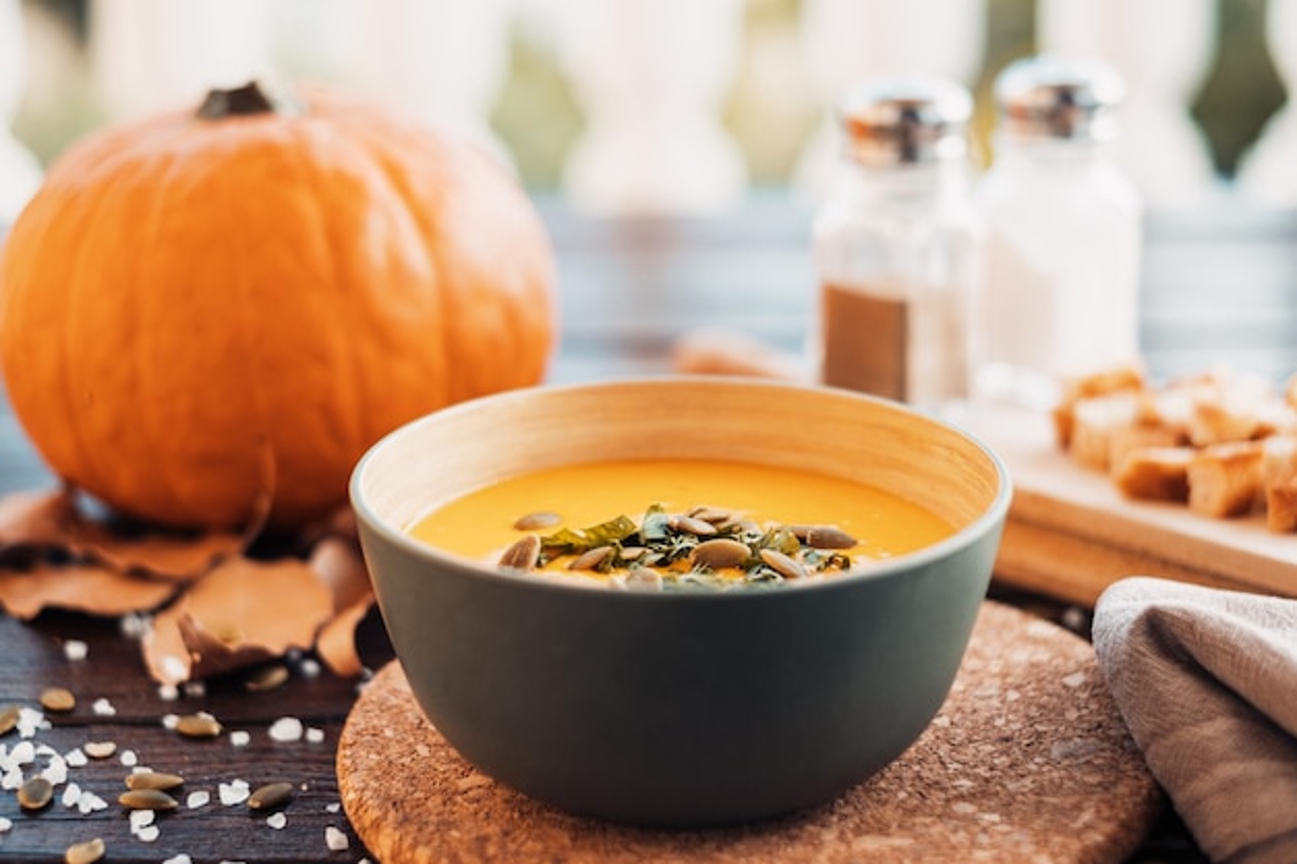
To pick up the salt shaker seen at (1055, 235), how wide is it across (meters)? about 0.049 m
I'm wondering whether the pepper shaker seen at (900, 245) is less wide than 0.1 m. yes
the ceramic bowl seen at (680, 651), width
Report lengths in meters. about 0.131 m
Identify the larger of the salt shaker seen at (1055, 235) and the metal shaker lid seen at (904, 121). the salt shaker
